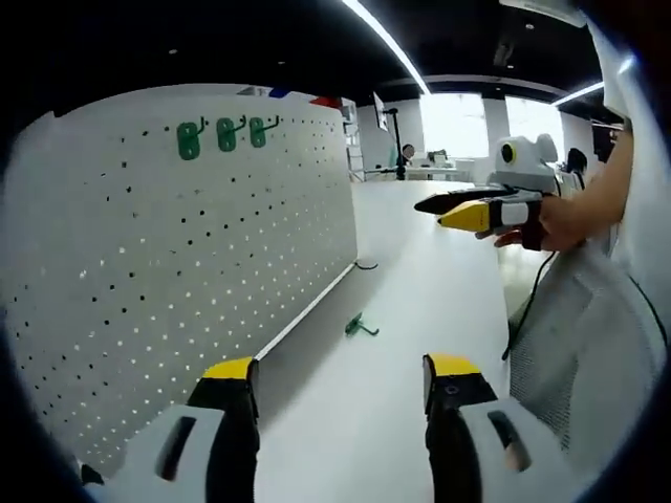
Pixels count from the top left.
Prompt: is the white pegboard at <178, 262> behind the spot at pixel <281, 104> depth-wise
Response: no

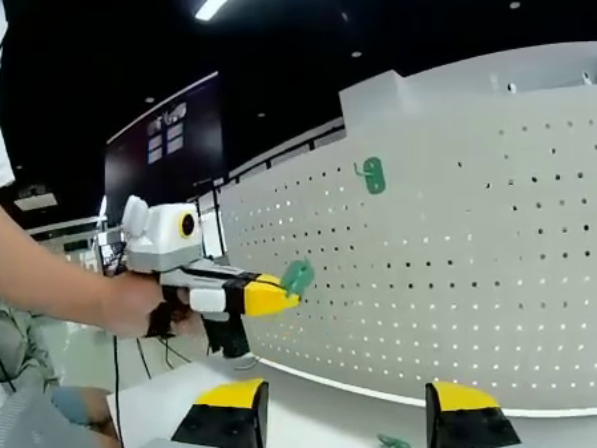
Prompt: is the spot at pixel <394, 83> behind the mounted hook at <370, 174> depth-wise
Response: yes

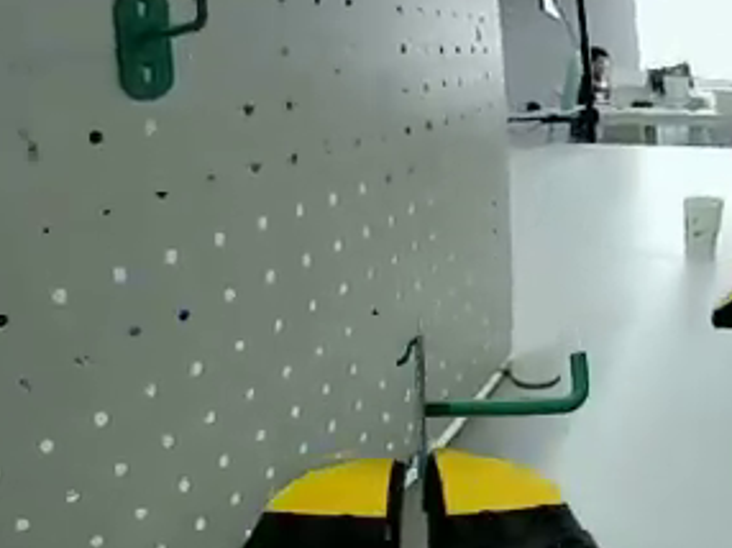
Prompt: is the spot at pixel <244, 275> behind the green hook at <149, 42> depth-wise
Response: yes

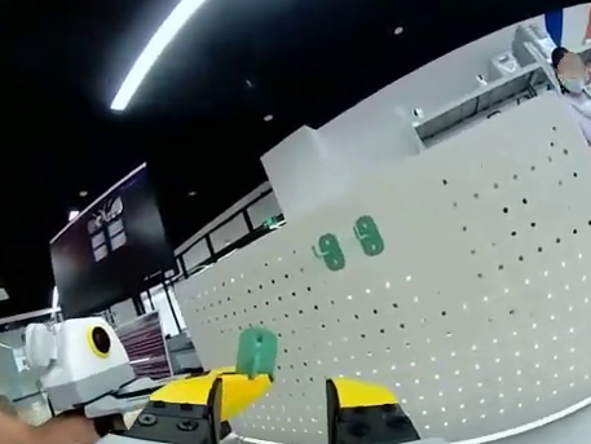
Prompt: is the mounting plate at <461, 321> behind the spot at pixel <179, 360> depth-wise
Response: no

